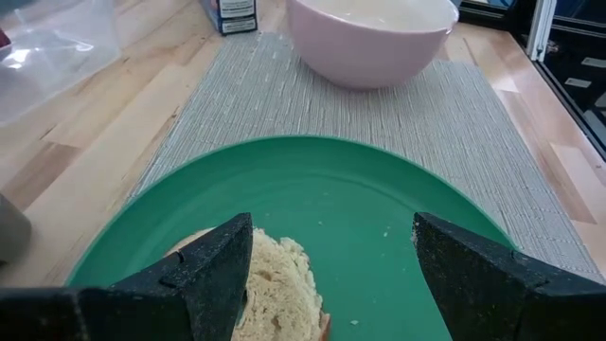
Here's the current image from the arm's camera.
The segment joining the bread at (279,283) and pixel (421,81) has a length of 13 in.
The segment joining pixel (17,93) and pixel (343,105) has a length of 12 in.
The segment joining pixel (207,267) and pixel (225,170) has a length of 6 in.
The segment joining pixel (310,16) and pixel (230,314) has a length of 10 in.
